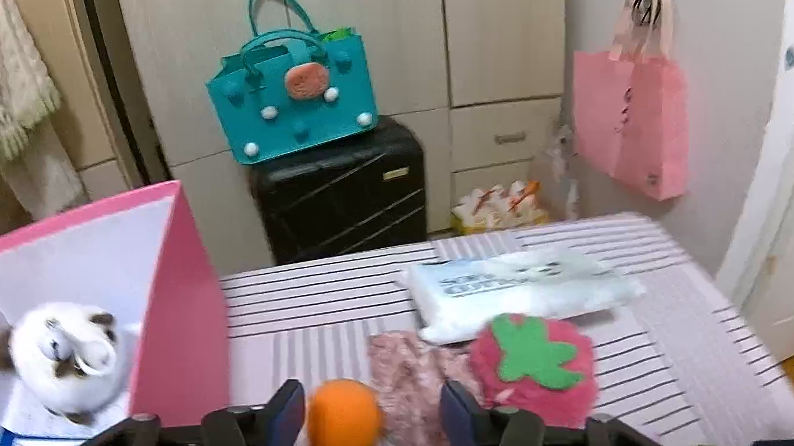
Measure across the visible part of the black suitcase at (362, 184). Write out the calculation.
Actual size ≈ 35.2 cm
Endpoints: (255, 203), (426, 174)
Apparent size = √((426 − 255)² + (203 − 174)²) = 173 px
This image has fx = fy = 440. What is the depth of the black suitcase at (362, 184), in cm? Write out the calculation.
Depth = focal length × actual size / apparent size = 440 × 35.2 / 173 = 89.5 cm
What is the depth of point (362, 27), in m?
0.85
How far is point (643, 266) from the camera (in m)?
0.31
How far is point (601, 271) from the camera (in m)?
0.25
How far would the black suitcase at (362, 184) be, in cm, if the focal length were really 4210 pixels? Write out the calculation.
Depth = focal length × actual size / apparent size = 4210 × 35.2 / 173 = 856.6 cm
